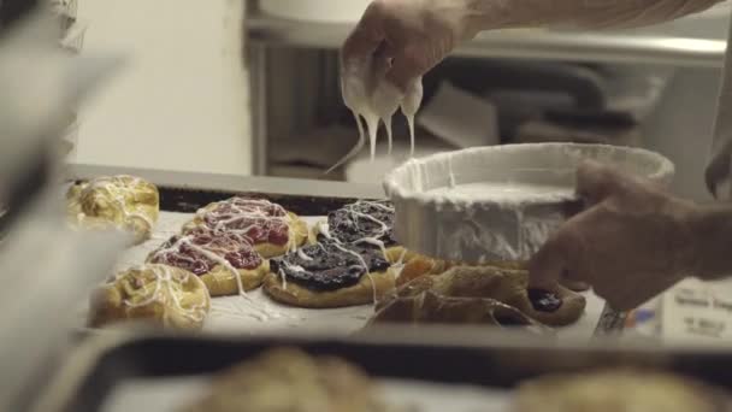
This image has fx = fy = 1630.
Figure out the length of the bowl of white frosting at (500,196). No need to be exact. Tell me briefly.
Approximately 0.2 m.

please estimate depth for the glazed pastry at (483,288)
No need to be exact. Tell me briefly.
About 1.4 m.

